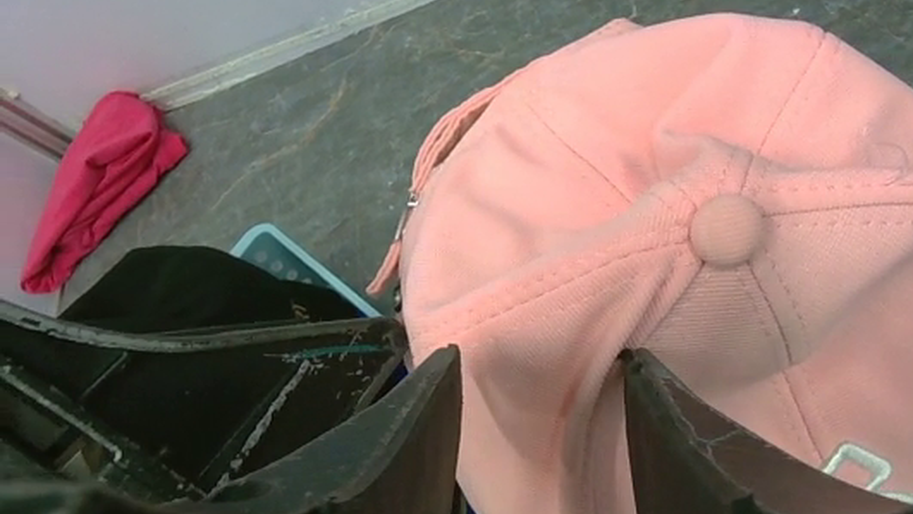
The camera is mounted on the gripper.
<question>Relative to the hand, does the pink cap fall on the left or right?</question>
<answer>To reach the pink cap, the hand has to go right.</answer>
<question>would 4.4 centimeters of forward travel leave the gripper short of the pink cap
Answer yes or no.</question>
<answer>no</answer>
